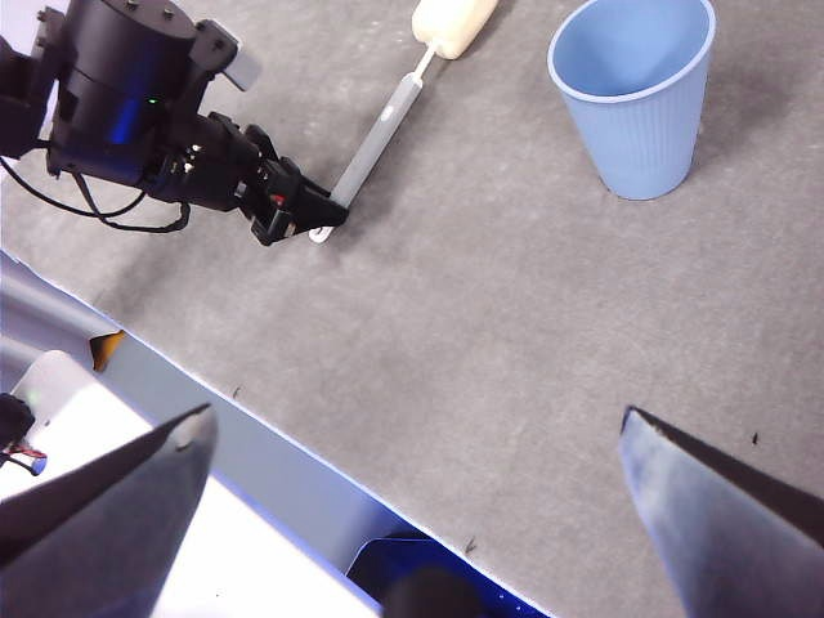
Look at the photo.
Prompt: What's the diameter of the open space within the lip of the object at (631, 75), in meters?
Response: ~0.072 metres.

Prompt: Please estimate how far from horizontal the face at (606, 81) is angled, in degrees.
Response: ~81 deg.

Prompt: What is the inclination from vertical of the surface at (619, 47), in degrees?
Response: ~8 deg.

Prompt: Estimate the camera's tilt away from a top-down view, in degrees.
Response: ~35 deg.

